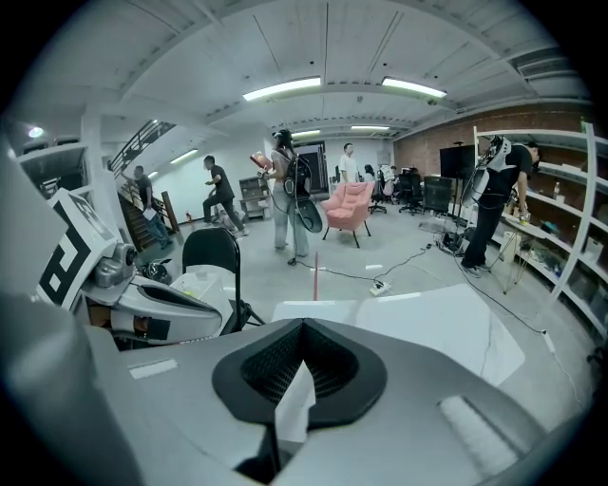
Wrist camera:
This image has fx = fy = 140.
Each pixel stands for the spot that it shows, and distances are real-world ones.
the spot at <295, 256> distance from the spot at <248, 124>: 14ft
the spot at <409, 206> camera depth: 11ft
camera-to-spot at <297, 166> distance: 5ft
the spot at <430, 206> depth from viewpoint: 7ft
the spot at <295, 256> camera depth: 6ft
the spot at <295, 118> distance to camera: 11ft
distance camera to the spot at <353, 196>: 7ft
the spot at <248, 124> z-depth: 10ft
